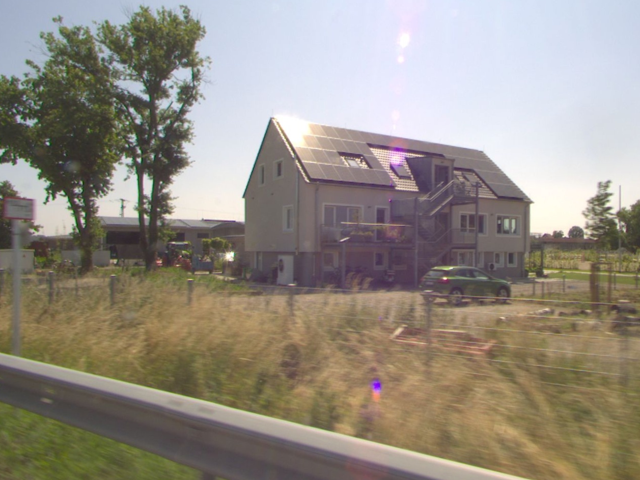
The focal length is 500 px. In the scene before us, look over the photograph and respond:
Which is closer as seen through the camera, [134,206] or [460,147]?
[134,206]

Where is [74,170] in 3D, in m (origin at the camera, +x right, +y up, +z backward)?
(-19.12, 5.30, -42.08)

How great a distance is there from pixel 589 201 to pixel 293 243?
61.0 ft

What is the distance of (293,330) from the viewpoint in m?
7.81

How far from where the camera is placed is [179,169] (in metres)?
35.9

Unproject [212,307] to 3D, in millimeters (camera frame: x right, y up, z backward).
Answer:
(-1751, -1075, -8544)

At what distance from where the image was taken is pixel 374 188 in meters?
31.0

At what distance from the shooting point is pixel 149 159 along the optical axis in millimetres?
37591

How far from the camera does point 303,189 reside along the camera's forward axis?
29775 mm

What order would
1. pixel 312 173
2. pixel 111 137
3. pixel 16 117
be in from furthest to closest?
pixel 111 137, pixel 16 117, pixel 312 173

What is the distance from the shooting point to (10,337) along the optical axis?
7.44m

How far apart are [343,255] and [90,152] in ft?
78.1

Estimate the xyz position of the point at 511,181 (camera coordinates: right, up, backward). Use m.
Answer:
(15.79, 4.65, -39.68)

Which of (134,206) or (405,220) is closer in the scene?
(405,220)

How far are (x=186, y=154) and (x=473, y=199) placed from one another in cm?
1982

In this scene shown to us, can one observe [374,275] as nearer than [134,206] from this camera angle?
Yes

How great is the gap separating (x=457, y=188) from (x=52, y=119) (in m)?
25.2

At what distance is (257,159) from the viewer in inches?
1435

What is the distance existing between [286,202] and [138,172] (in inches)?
455

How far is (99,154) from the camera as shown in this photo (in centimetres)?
3948

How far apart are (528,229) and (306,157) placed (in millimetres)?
19023

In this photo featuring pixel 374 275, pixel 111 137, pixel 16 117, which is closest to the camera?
pixel 374 275

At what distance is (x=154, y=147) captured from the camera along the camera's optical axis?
114ft
